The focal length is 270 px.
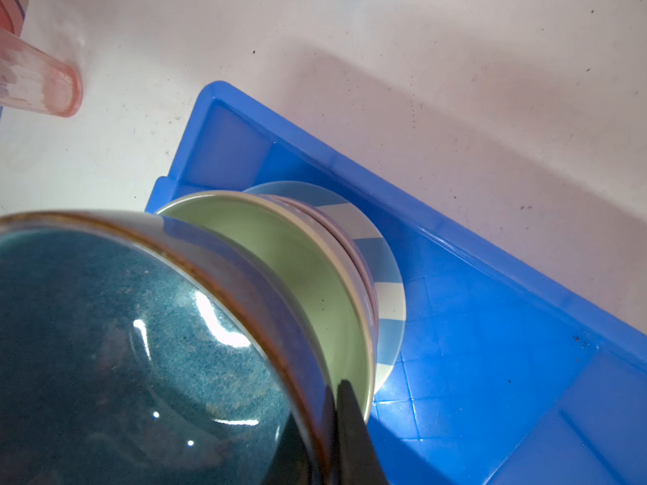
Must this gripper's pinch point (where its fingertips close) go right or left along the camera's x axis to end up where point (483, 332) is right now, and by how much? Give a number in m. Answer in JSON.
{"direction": "right", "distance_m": 0.142}

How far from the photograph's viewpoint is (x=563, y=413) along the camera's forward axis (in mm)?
215

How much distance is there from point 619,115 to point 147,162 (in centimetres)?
45.3

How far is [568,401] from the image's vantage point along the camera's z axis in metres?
0.216

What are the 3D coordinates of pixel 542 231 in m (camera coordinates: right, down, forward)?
(0.183, -0.008, 0.225)

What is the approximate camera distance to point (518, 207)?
0.228m

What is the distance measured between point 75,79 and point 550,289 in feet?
1.706

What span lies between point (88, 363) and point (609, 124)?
36.6 cm

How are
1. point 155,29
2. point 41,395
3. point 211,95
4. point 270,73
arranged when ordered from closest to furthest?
point 41,395 < point 211,95 < point 270,73 < point 155,29

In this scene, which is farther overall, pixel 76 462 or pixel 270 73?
pixel 270 73

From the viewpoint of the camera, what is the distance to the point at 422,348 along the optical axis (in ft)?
0.832

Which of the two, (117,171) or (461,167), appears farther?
(117,171)

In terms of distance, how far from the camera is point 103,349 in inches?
5.02

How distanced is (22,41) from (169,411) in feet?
1.332

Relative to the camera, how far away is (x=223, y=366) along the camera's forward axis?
144mm

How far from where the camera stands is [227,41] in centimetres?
28.6

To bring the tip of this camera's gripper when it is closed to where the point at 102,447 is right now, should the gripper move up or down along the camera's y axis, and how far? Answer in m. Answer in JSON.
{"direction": "down", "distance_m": 0.038}

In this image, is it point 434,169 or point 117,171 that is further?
point 117,171

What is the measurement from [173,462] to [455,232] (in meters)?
0.184

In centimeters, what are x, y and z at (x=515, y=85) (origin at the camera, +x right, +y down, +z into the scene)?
(15.8, -12.2, 22.2)

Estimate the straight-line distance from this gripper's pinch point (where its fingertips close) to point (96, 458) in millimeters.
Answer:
113

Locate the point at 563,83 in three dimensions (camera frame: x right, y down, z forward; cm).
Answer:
(19.0, -11.8, 21.4)

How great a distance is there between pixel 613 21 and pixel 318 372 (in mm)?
317

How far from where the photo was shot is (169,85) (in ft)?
1.013

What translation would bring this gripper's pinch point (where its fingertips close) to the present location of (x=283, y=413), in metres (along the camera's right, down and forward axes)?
(-0.019, 0.028, 0.038)

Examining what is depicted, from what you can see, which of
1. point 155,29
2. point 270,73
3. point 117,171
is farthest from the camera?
point 117,171

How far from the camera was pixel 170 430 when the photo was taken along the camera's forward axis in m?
0.139
